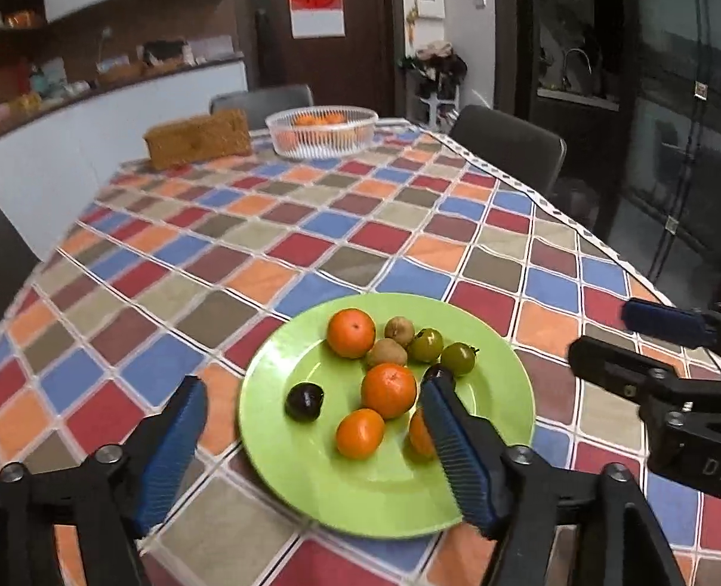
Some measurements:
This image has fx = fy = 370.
[INFO] more distant of the spot at 546,311 / the spot at 299,568: the spot at 546,311
[INFO] the spot at 302,557 depth (from camera): 177mm
[INFO] the spot at 239,50-the spot at 203,481 closer to camera: the spot at 203,481
[INFO] larger camera distance the spot at 95,223 or the spot at 370,56: the spot at 370,56
[INFO] Distance (the spot at 239,50, the spot at 302,557): 2154mm
